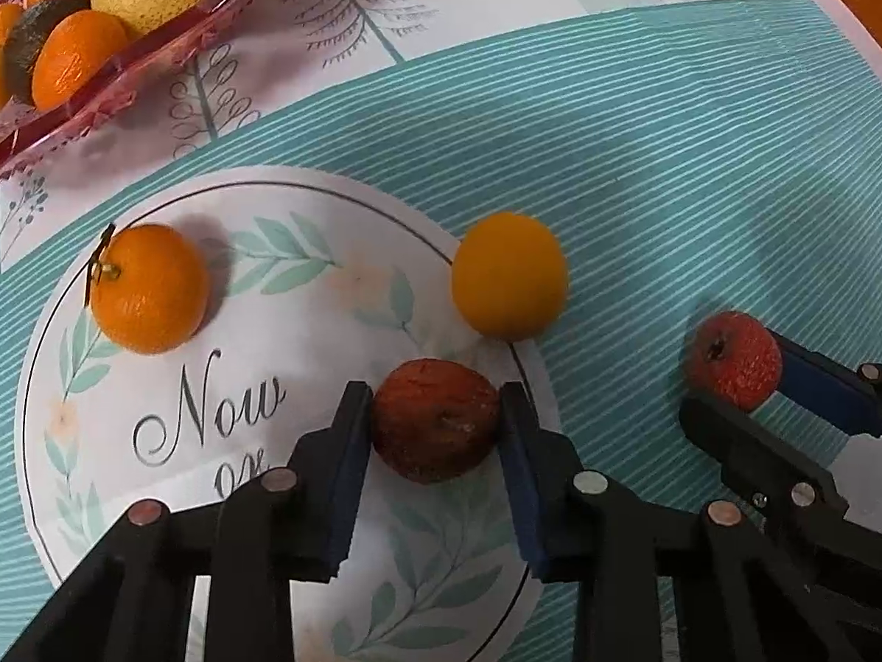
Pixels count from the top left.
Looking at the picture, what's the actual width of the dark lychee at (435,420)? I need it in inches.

I'd put it at 1.2 inches.

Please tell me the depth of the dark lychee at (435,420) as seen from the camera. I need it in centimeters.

Approximately 10.2 centimeters.

